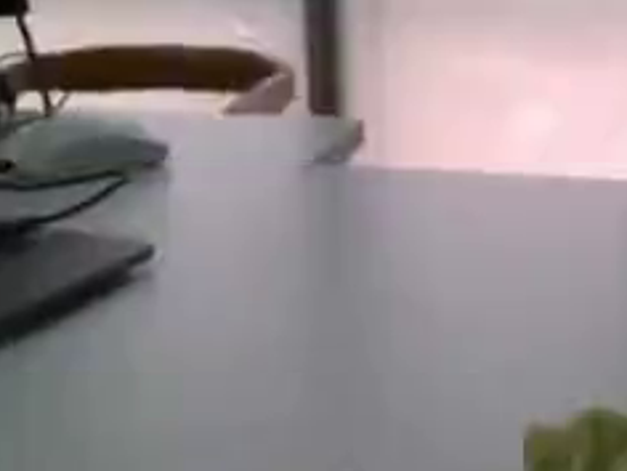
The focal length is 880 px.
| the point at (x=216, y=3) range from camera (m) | 1.91 |
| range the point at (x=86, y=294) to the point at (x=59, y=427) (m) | 0.12 |
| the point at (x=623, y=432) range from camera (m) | 0.25 |
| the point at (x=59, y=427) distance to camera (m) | 0.31 |
